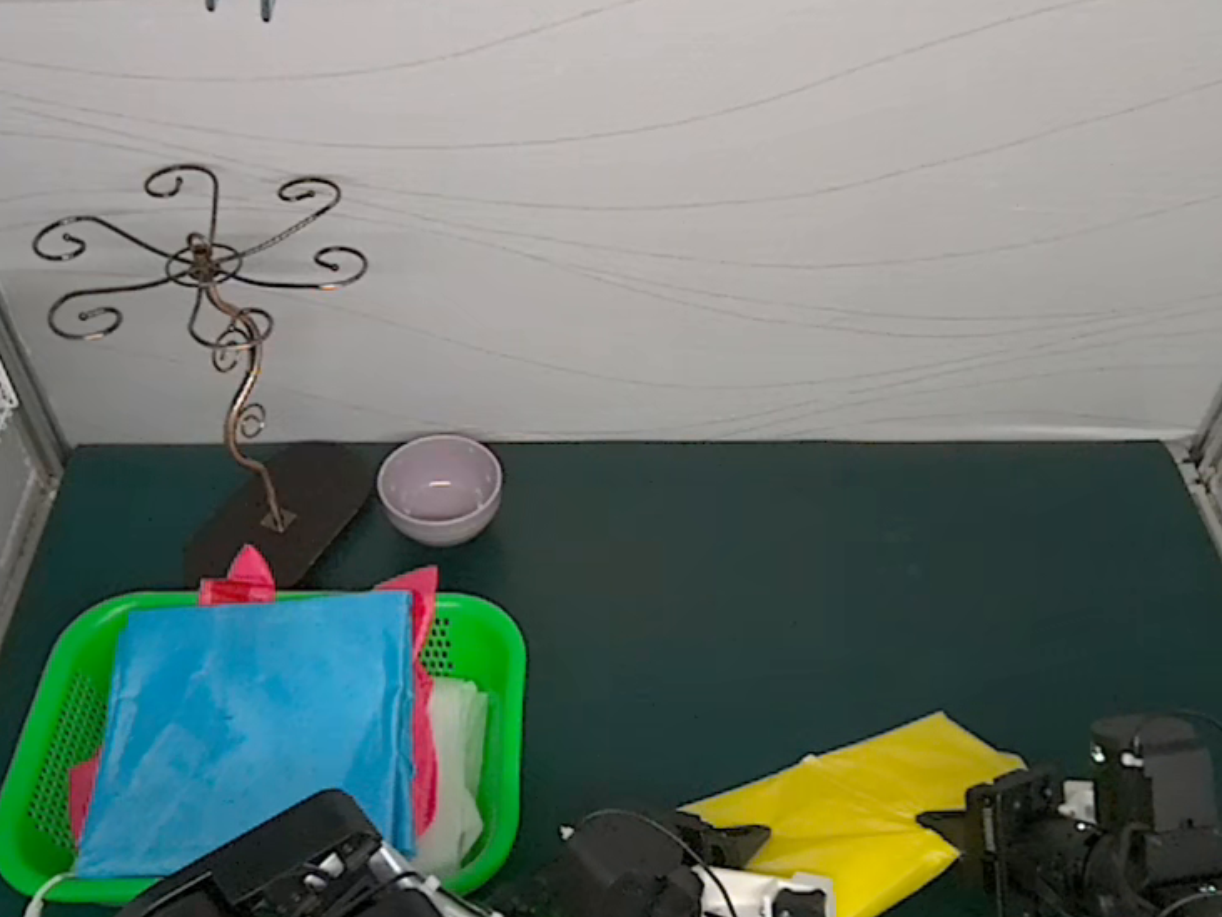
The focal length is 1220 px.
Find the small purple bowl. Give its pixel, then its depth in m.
(441, 493), 1.161 m
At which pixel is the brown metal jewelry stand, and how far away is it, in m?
(234, 331), 0.985 m
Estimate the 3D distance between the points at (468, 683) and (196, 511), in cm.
35.1
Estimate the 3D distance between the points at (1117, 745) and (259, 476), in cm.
74.8
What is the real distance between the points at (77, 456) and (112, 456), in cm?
4.9
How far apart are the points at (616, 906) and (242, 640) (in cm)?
40.3
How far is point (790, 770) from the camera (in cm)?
98.1
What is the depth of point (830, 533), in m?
1.186
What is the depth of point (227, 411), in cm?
102.6
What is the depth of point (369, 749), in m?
0.919
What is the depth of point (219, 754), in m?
0.918
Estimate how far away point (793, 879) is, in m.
0.803
